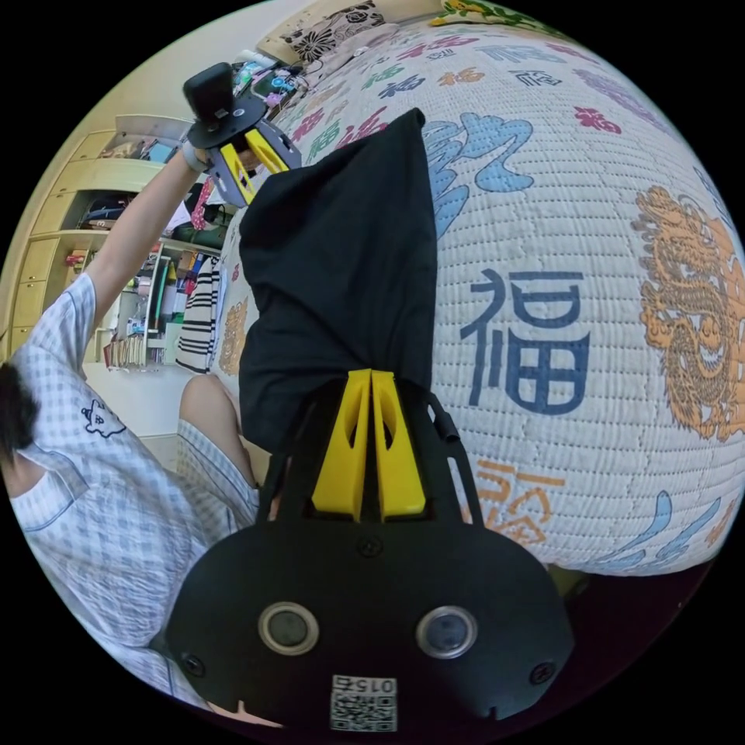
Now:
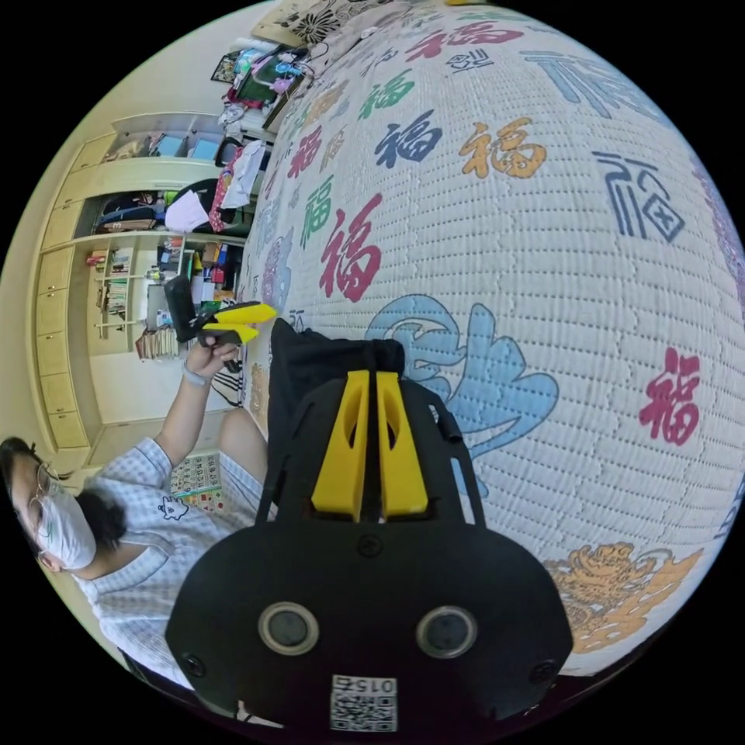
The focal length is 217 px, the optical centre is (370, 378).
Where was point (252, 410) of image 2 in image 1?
[223, 365]
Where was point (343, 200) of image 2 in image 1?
[352, 123]
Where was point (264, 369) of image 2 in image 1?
[244, 303]
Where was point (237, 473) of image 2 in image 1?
[198, 444]
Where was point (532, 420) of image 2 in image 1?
[530, 139]
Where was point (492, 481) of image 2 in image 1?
[534, 176]
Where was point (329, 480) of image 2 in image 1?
on the gripper
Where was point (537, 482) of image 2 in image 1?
[564, 165]
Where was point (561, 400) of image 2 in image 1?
[538, 129]
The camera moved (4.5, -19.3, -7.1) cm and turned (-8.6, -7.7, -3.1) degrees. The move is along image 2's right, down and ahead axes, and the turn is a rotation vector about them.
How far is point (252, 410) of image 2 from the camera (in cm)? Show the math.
Same point in image 1: (223, 365)
Lens distortion: too large to triangulate
Depth by eye ≈ 51.8 cm
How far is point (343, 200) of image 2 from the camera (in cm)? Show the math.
Same point in image 1: (352, 123)
Lens distortion: too large to triangulate
Depth by eye ≈ 19.2 cm
